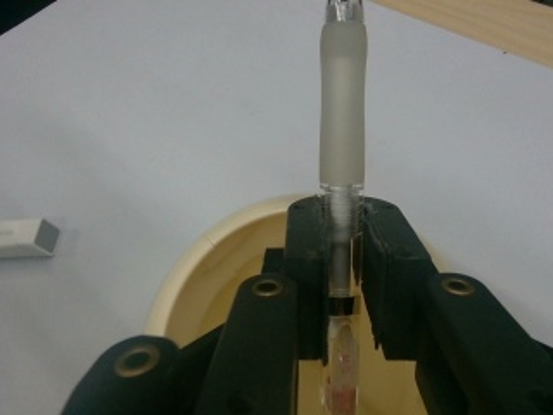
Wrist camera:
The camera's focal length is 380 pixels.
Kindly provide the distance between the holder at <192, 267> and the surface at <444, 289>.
3.1 in

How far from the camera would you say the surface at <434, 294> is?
2.6 in

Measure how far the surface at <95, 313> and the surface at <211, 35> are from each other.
9.6 in

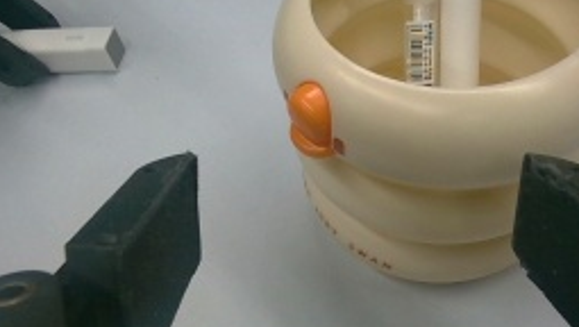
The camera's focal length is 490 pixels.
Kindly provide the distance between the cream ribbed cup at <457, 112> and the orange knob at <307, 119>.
1.5 in

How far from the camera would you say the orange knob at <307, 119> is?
5.0 in

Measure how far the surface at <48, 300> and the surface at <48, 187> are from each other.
8.0 in

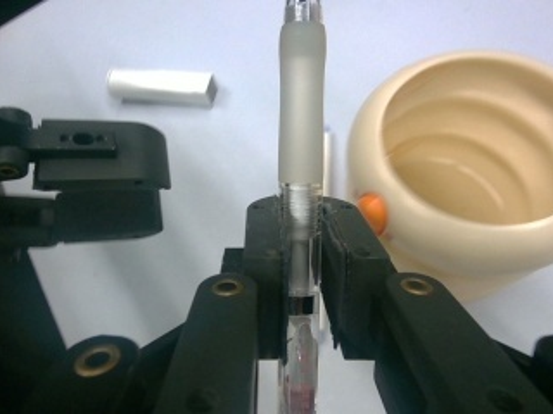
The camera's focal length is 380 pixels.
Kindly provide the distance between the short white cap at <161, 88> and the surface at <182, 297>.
6.4 in

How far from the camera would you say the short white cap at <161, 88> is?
11.5 in

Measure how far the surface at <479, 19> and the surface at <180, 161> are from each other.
10.0 in

